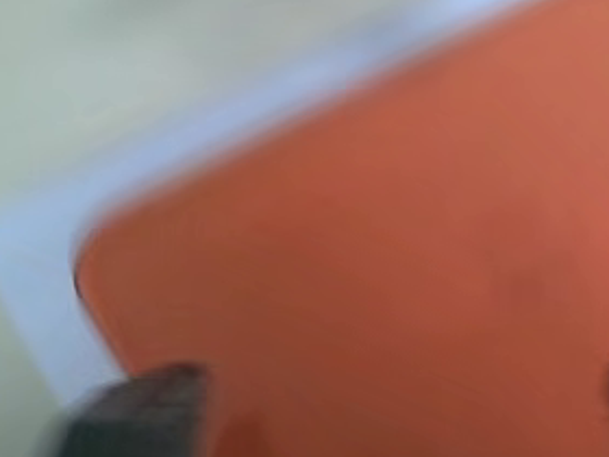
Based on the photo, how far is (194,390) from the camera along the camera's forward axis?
0.097 meters

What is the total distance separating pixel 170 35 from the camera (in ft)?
0.587

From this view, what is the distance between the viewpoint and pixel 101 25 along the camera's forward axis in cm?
17.9

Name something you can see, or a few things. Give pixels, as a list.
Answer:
- lid (477,244)

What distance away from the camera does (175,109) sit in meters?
0.168

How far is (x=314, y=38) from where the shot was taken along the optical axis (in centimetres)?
18.0

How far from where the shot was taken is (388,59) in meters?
0.176

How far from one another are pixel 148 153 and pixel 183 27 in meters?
0.033

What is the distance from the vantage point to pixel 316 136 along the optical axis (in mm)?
163

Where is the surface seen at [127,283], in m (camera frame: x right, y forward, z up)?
(-0.029, 0.143, -0.009)

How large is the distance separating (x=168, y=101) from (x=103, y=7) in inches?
1.12

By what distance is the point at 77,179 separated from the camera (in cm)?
15.7

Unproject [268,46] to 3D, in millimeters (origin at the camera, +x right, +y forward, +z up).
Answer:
(-7, 179, 36)
